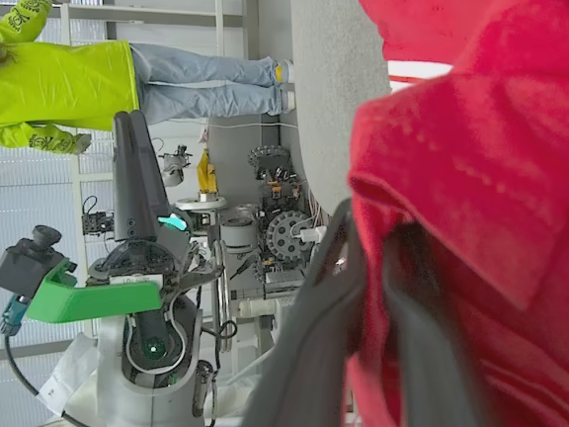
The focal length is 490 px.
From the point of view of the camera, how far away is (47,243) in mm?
365

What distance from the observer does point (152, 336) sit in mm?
382

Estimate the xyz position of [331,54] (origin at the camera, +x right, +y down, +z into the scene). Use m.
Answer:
(0.039, -0.133, 0.397)

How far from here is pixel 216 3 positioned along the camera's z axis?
3.06 metres

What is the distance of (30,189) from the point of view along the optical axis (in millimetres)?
2933

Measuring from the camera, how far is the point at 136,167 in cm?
35.5

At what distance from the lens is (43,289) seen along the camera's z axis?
0.33 meters

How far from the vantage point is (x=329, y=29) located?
15.53 inches

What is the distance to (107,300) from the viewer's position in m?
0.33

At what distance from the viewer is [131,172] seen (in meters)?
0.36

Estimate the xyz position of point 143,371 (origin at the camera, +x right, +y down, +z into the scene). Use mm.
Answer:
(-102, 116, 390)

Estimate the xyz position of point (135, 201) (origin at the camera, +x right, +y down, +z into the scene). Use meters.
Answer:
(-0.103, -0.010, 0.358)
